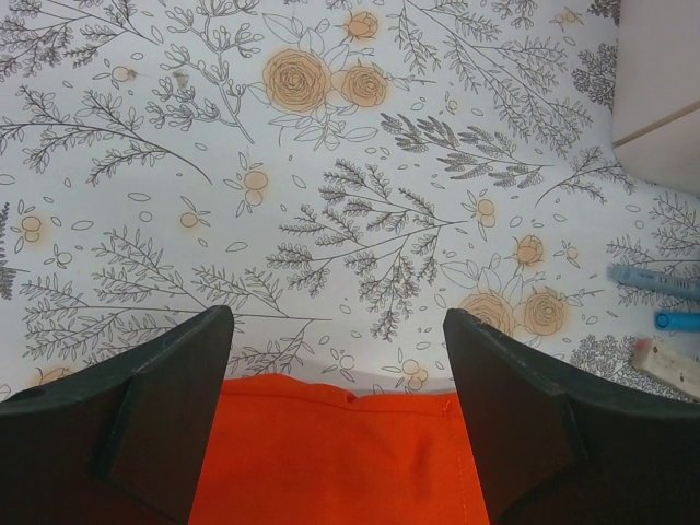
Give the 3D distance separating the spot at x=102, y=417 and the spot at x=652, y=304.
317 millimeters.
between the spot at x=102, y=417 and the spot at x=613, y=217 which is further from camera
The spot at x=613, y=217.
Checking: how far is the spot at x=419, y=74 from my camera right now?
265 millimeters.
